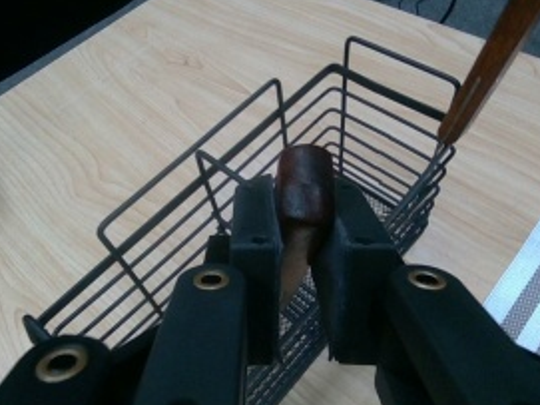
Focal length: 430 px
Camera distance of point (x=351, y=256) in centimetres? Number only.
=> 7.7
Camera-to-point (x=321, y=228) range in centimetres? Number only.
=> 8.8
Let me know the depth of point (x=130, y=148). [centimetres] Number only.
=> 40.0
